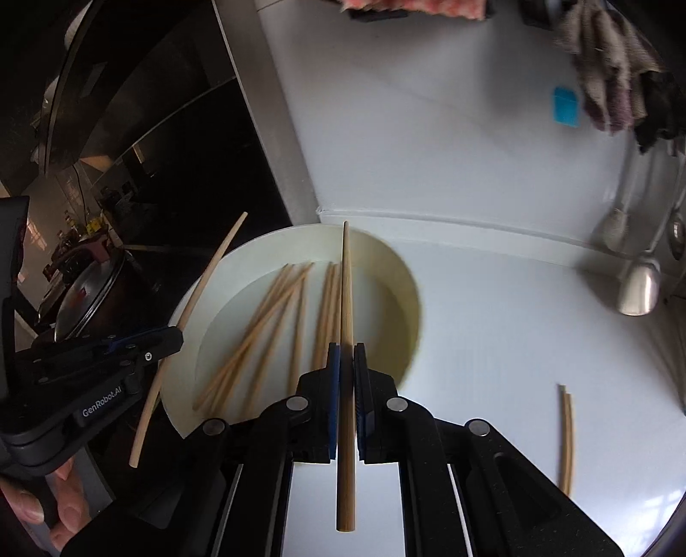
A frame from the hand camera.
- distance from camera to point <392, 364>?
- It's about 0.245 meters away.
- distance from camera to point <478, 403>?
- It's about 0.220 meters away.
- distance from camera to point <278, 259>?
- It's about 0.365 meters away.
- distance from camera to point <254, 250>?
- It's about 0.346 meters away.
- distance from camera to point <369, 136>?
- It's about 0.306 meters away.
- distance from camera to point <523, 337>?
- It's about 0.251 meters away.
